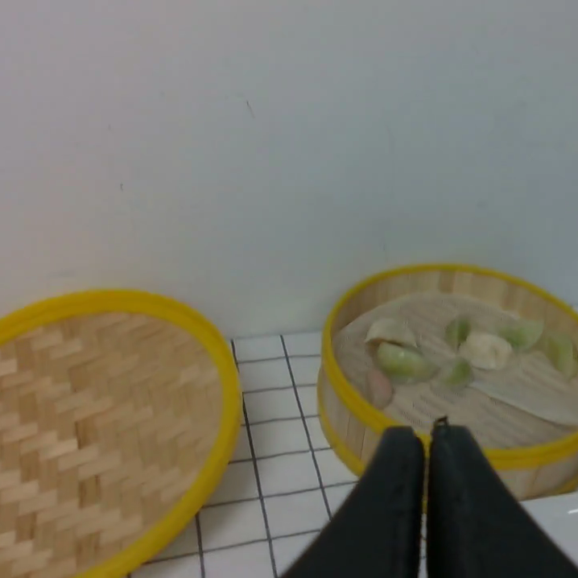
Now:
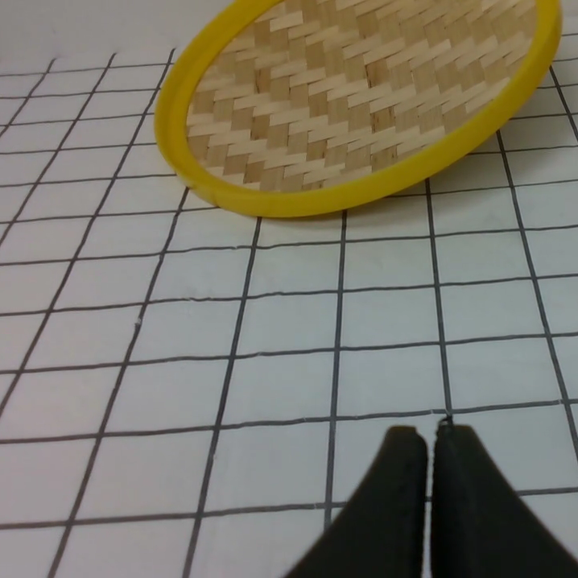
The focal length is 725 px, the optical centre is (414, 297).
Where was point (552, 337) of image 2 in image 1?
out of view
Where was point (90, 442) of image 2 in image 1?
out of view
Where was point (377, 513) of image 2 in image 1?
on the gripper
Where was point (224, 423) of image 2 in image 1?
out of view
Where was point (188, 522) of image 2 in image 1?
out of view
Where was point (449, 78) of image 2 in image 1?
[150, 453]
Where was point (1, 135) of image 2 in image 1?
out of view
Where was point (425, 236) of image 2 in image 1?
out of view
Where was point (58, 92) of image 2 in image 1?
out of view
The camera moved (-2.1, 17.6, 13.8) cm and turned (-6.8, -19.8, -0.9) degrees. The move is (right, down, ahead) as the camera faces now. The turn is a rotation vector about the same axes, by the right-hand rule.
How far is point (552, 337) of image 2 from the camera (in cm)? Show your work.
In image 1: out of view, so can't triangulate
Depth by eye ≈ 32.3 cm
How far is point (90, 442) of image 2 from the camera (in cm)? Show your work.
In image 1: out of view, so can't triangulate
Depth by eye ≈ 29.5 cm
